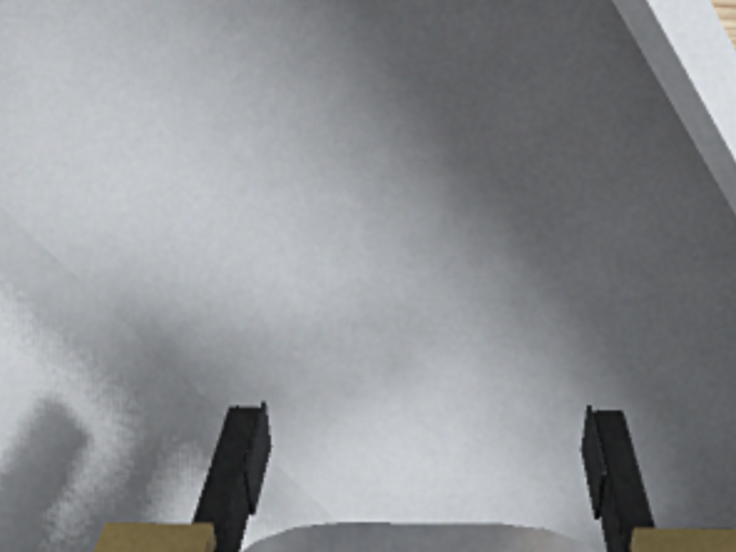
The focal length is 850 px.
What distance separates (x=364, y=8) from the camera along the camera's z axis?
177 millimetres

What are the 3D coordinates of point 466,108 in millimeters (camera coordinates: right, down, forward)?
(22, -37, 186)

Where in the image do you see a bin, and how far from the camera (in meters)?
[319, 222], 0.202 meters

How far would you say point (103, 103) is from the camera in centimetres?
19.1

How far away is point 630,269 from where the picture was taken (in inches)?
7.98

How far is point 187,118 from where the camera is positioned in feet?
0.629

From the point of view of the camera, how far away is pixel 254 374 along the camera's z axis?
0.742 ft

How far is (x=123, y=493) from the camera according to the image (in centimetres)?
18.9

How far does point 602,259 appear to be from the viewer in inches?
7.95

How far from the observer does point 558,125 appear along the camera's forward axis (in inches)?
7.32
